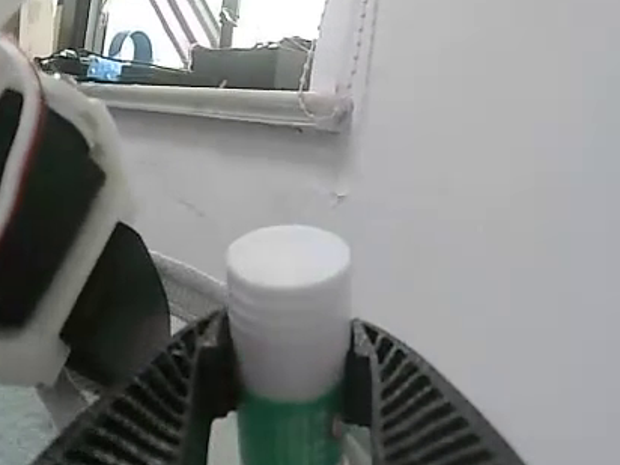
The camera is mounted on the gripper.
**Question:** depth check: point <163, 209> vs point <456, 88>, which is farther
**Answer:** point <163, 209>

**Question:** In this picture, how far from the camera is point <349, 136>?
**Answer:** 574 millimetres

**Question:** Compute the depth of point <300, 396> in camera coordinates.
**Answer:** 120 millimetres

**Question:** what is distance of point <226, 95> to the camera
**Answer:** 663 millimetres

